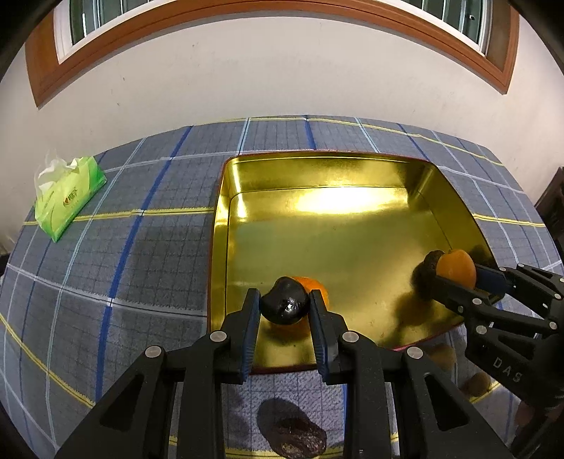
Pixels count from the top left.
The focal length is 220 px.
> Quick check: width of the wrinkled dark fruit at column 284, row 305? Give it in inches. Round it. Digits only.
1
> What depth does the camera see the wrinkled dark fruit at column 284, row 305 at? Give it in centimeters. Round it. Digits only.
10
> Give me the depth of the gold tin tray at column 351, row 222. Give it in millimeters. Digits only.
210
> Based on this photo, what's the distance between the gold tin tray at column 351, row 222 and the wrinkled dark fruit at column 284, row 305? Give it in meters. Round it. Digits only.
0.13
